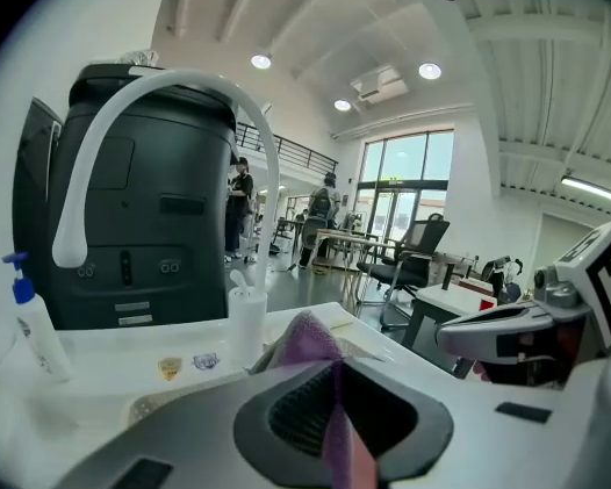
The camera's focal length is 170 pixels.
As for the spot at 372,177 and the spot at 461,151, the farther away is the spot at 372,177.
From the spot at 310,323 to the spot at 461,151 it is 5.19 meters.
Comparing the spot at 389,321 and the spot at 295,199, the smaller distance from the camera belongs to the spot at 389,321.
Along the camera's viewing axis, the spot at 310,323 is 0.11 meters out.
